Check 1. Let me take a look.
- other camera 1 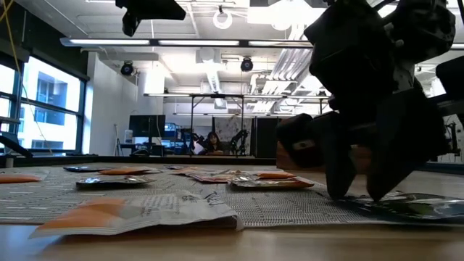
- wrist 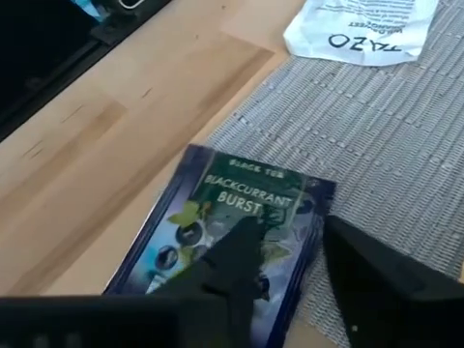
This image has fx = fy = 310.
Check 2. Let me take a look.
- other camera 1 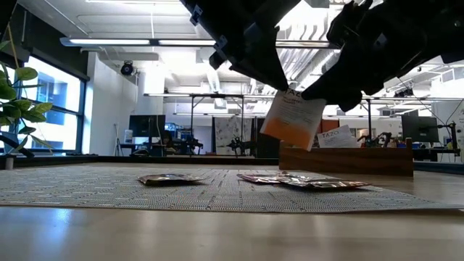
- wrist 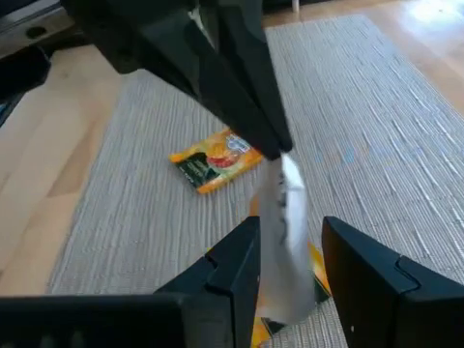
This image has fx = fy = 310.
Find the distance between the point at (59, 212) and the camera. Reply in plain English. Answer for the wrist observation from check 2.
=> The photo places the point at (59, 212) at a depth of 11.5 inches.
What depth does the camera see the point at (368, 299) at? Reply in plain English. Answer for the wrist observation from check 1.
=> The camera sees the point at (368, 299) at a depth of 2.7 inches.
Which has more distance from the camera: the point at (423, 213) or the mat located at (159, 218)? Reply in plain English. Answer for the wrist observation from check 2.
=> Measured from the camera, the farther of the mat located at (159, 218) and the point at (423, 213) is the mat located at (159, 218).
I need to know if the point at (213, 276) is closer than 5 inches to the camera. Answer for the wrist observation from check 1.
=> yes
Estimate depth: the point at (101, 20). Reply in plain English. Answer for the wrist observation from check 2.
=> The camera sees the point at (101, 20) at a depth of 3.8 inches.
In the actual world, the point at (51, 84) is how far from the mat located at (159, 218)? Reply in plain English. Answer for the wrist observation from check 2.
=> The 3D distance between the point at (51, 84) and the mat located at (159, 218) comes to 13.1 inches.
